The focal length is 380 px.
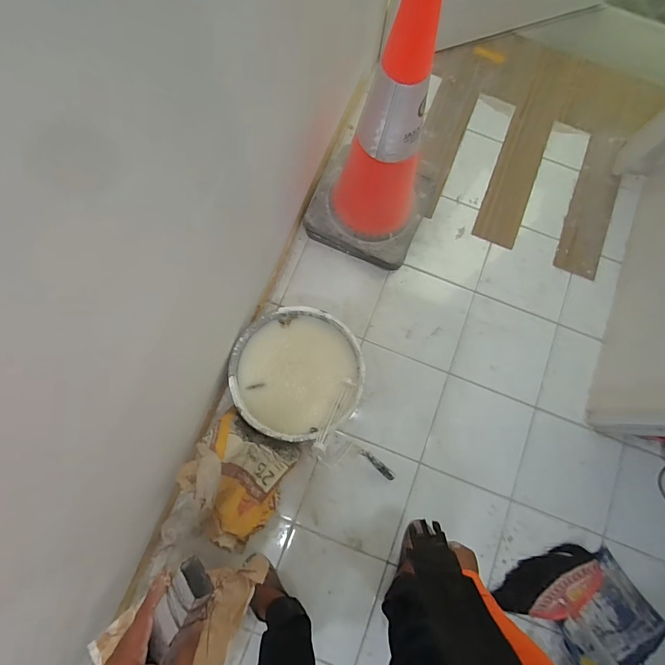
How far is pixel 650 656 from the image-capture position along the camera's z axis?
107.3 centimetres

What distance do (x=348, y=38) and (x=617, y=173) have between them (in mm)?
1336

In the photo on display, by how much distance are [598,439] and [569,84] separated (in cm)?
149.2

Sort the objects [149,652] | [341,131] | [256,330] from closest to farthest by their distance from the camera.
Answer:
1. [149,652]
2. [256,330]
3. [341,131]

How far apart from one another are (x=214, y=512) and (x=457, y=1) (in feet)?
9.089

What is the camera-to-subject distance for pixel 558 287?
4.607ft

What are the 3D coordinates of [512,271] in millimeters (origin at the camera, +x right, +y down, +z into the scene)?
(655, -221, 1393)

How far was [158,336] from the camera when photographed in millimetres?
653

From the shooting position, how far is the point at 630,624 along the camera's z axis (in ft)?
3.659

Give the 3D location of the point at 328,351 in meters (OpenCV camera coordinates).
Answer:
(-0.011, 0.055, 1.137)

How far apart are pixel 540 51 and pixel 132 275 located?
2.044 m

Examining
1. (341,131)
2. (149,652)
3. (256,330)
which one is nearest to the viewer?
(149,652)

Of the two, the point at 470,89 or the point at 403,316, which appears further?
the point at 470,89

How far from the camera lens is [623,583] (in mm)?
1153

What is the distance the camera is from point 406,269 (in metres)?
1.366

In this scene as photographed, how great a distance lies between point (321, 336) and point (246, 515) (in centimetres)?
51.9

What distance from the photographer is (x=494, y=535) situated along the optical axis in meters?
1.171

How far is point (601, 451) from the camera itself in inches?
48.44

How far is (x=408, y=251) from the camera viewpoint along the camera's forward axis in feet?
4.585

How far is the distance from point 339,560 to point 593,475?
33.53 inches

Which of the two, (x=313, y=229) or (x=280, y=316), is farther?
(x=313, y=229)

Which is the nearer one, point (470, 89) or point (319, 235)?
point (319, 235)

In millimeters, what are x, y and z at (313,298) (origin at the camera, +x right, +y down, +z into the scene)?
(-65, -120, 1338)
